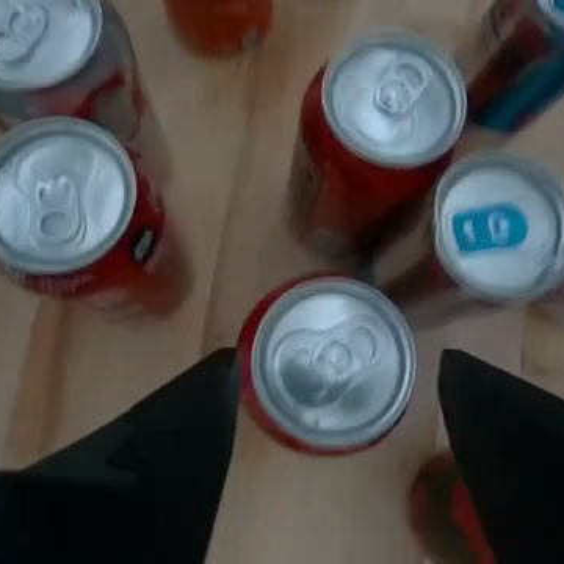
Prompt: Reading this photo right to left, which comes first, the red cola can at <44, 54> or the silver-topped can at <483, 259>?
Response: the silver-topped can

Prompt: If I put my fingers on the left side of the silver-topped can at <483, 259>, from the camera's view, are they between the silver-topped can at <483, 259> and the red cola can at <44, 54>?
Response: yes

